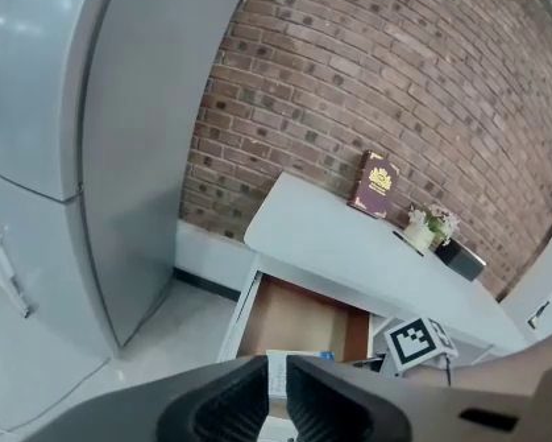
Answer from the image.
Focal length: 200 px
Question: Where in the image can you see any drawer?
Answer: (304, 319)

